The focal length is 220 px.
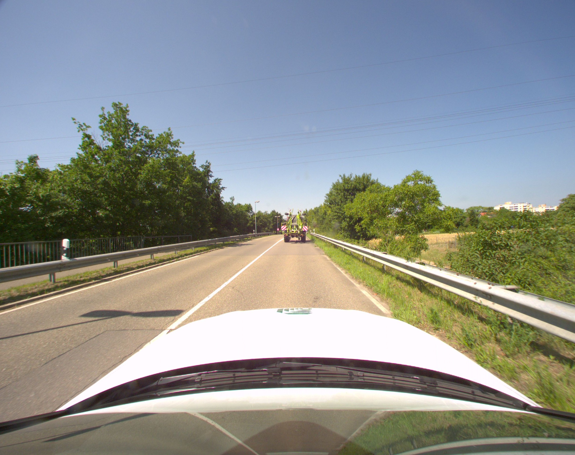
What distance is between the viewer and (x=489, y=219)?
19.2 feet

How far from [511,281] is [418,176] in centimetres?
1133

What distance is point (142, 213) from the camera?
15.3 metres

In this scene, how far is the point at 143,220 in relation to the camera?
653 inches

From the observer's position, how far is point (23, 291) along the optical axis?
5.06 metres

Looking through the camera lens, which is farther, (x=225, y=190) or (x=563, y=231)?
(x=225, y=190)

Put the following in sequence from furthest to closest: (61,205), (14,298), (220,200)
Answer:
(220,200)
(61,205)
(14,298)

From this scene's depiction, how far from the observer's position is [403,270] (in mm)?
4743

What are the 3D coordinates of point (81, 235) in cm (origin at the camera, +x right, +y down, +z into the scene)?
(-1266, 56, 1300)

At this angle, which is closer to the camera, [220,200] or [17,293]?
[17,293]

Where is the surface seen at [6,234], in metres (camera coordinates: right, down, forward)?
(-11.79, 0.34, 8.91)

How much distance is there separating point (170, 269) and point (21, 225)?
23.2 feet

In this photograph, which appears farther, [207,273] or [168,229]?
[168,229]

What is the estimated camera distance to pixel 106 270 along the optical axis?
7.43 m

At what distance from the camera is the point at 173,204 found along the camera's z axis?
1836 cm

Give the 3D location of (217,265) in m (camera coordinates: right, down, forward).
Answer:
(-3.08, 1.61, 8.97)

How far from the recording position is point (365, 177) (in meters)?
21.2

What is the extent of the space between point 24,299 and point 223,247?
12486 millimetres

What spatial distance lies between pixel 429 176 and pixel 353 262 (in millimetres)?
9575

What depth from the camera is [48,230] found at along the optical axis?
11.1m

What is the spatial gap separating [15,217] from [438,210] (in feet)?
68.7

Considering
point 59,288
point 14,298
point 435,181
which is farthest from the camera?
point 435,181

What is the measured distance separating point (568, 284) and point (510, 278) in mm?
1081
